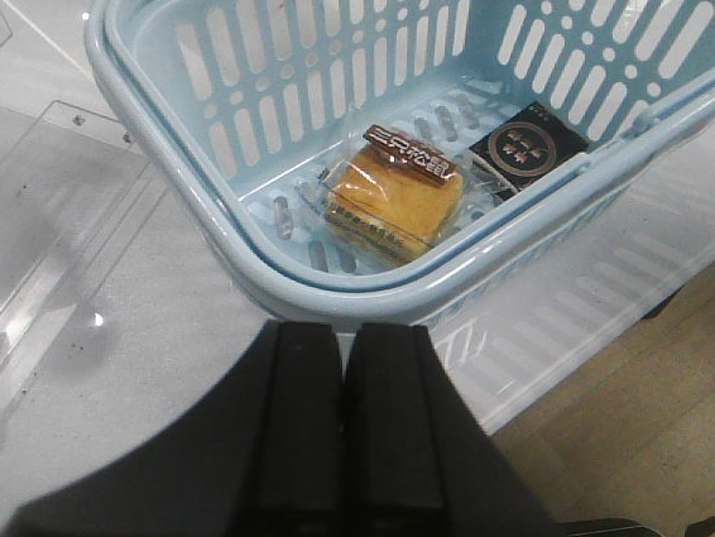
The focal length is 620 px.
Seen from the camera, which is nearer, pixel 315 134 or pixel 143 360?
pixel 143 360

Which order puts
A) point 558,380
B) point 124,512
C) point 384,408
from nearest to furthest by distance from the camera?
1. point 124,512
2. point 384,408
3. point 558,380

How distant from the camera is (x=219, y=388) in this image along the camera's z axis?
9.1 cm

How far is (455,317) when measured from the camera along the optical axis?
41.0cm

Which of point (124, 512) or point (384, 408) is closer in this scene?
point (124, 512)

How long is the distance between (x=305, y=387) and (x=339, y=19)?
35.3 centimetres

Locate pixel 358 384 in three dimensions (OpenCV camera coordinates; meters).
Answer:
(0.000, 0.018, 0.098)

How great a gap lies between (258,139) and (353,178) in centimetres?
7.7

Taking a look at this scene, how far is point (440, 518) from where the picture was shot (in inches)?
2.79

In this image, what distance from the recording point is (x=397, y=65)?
465 mm

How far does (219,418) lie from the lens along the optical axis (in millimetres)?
82

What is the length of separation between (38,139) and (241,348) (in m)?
0.250

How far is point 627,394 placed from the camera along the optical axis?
1.267 meters

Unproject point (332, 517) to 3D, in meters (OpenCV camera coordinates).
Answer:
(-0.003, 0.027, 0.071)

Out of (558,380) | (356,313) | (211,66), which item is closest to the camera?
(356,313)

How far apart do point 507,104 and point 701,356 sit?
1041 millimetres

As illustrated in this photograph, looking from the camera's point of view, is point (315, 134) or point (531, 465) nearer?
point (315, 134)

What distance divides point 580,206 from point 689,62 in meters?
0.176

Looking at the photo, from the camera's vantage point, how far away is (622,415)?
124.7cm

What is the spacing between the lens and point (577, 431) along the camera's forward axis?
1228 mm

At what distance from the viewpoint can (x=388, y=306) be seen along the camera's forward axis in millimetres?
225

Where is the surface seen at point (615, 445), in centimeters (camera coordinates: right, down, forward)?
(48.9, 33.3, 121.8)

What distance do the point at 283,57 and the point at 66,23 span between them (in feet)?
0.936
